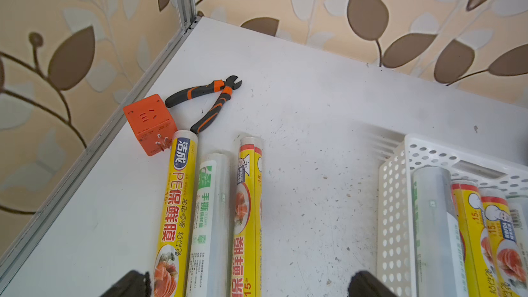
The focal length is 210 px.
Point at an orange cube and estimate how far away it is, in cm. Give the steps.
Pixel: (150, 125)
Edges: (134, 133), (170, 115)
Size in pixels = √((170 - 134)² + (133 - 115)²) = 40 px
Actual size ≈ 5.8 cm
Depth = focal length · actual size / size in pixels = 210 · 5.8 / 40 = 30.4 cm
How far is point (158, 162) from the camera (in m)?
0.360
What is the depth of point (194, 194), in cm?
33.0
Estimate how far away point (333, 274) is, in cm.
30.2
